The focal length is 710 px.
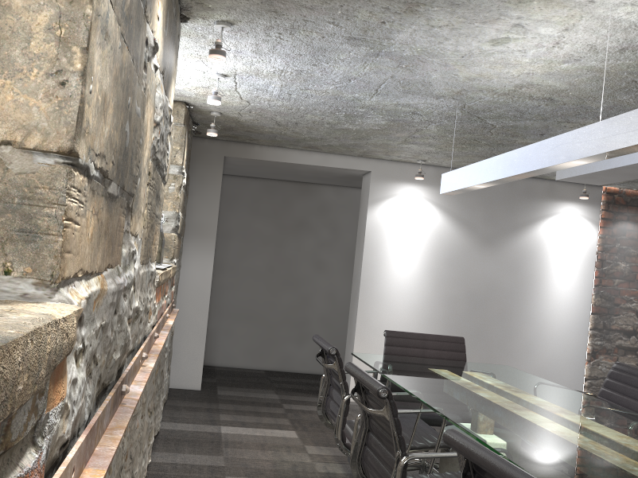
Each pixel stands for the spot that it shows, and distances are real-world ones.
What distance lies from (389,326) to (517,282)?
4.10 feet

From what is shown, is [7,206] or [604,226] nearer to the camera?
[7,206]

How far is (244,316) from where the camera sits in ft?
24.2

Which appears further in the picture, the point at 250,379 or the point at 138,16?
the point at 250,379

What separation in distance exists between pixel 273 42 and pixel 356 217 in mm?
4483

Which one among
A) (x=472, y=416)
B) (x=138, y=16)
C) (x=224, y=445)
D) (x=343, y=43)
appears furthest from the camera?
(x=224, y=445)

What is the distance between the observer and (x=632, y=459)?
2007 mm

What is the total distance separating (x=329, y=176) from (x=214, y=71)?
3.11 metres

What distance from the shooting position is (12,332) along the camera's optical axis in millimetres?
707

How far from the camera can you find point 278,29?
302 cm

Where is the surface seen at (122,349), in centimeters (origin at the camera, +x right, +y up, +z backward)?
(-51, -29, -181)

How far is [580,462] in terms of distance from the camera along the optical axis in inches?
75.0

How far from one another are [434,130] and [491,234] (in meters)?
1.92

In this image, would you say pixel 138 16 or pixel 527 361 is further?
pixel 527 361

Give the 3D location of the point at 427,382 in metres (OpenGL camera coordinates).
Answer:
(0.47, -0.62, -3.04)

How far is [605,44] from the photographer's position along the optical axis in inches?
112

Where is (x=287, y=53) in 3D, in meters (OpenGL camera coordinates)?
(-0.15, 0.88, -3.37)

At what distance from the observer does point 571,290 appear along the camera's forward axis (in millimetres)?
6521

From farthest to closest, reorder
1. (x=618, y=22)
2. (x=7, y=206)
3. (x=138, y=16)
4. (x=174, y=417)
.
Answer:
1. (x=174, y=417)
2. (x=618, y=22)
3. (x=138, y=16)
4. (x=7, y=206)

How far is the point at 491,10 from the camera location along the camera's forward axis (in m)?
2.61

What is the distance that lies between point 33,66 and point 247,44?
2388 millimetres

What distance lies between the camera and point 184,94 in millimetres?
4421

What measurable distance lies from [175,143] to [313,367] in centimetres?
362
